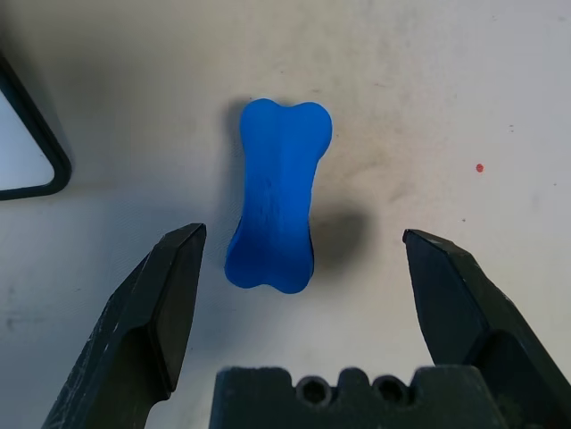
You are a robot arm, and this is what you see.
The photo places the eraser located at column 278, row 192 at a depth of 0.128 m.
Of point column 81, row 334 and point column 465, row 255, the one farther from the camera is point column 81, row 334.
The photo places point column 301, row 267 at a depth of 0.128 m.
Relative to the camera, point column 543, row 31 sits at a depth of 0.134 m.
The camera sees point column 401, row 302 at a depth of 0.147 m.
